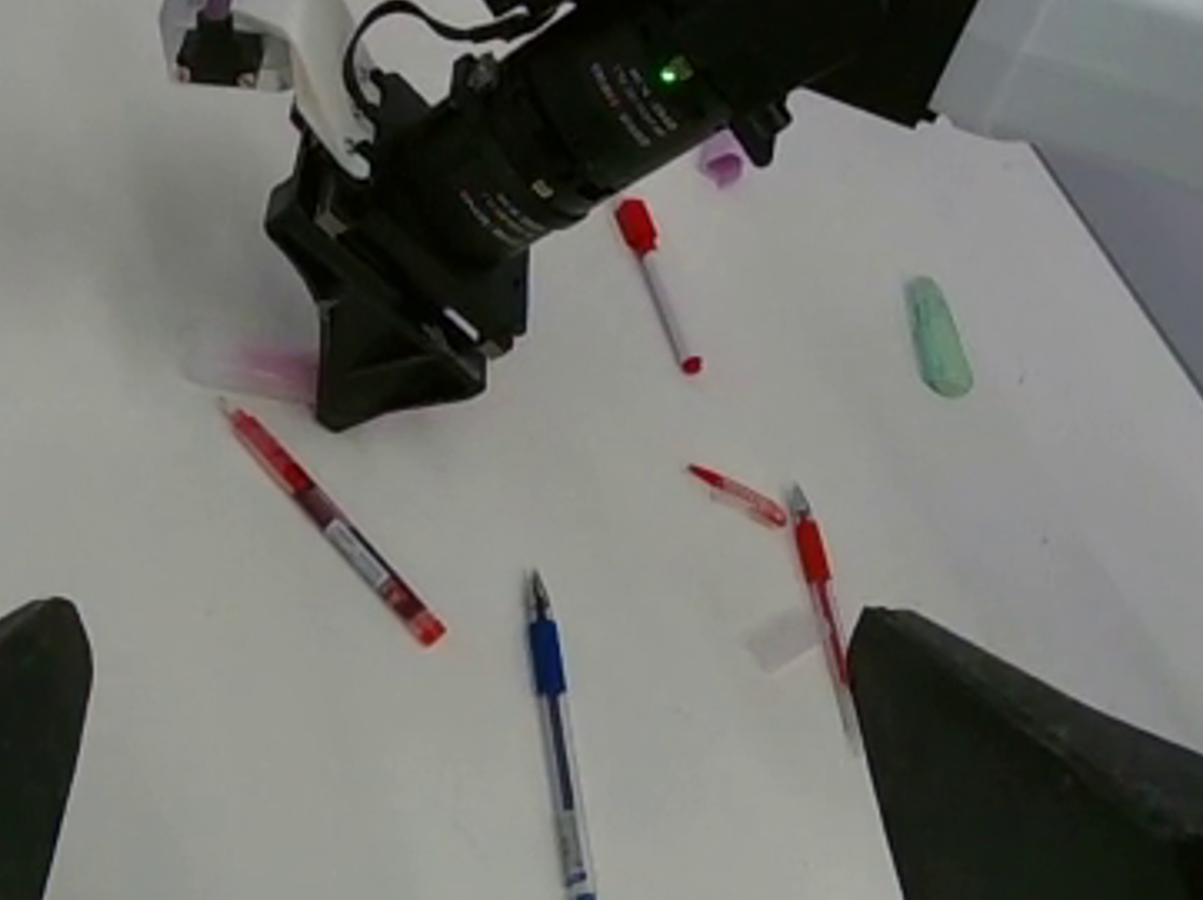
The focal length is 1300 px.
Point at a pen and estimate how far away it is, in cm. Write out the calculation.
Location: (268, 448)
Endpoints: (225, 404), (437, 639)
Size in pixels = sqrt((437 - 225)**2 + (639 - 404)**2) = 316 px
True size ~ 12.1 cm
Distance = focal length * true size / size in pixels = 1300 * 12.1 / 316 = 49.8 cm
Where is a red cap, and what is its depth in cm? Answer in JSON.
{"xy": [638, 221], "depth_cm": 66.9}
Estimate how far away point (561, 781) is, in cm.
46.6
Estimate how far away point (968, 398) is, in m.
0.726
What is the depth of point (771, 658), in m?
0.548
